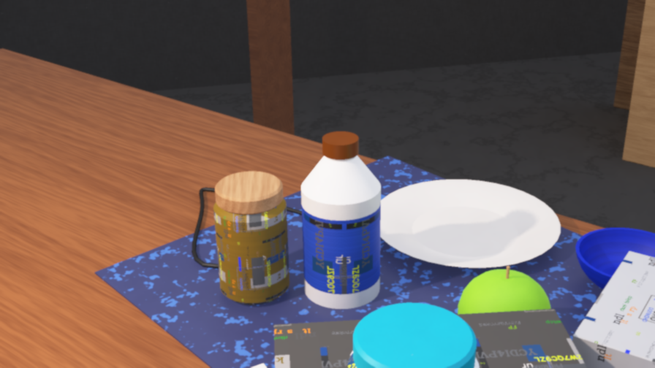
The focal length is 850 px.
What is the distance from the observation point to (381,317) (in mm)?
451

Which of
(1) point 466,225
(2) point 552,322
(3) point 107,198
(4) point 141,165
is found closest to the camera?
(2) point 552,322

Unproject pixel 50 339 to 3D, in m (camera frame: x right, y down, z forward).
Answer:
(-0.230, 0.129, 0.700)

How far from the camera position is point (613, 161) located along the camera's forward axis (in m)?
2.82

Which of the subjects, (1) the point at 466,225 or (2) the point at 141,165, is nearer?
(1) the point at 466,225

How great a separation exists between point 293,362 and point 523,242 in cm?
34.2

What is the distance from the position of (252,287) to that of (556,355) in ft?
0.90

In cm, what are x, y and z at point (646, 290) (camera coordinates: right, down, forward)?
(23.7, 7.9, 62.7)

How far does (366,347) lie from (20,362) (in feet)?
1.20

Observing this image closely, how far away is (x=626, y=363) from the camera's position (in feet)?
1.85

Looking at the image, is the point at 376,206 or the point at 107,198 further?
the point at 107,198

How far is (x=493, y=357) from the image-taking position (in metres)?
0.55

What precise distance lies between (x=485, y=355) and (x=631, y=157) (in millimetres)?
2430

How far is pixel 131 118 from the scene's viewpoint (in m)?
1.15

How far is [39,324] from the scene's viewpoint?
72.0 cm

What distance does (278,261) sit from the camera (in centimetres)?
72.5

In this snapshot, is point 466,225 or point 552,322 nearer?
point 552,322

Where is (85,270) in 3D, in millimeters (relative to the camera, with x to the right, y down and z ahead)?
(-229, 82, 798)

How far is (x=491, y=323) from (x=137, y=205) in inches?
18.42

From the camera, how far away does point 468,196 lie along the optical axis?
35.40 inches

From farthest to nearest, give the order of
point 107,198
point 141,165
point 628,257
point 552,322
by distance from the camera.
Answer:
1. point 141,165
2. point 107,198
3. point 628,257
4. point 552,322

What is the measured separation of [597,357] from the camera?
0.58 m

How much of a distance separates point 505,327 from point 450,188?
0.34m
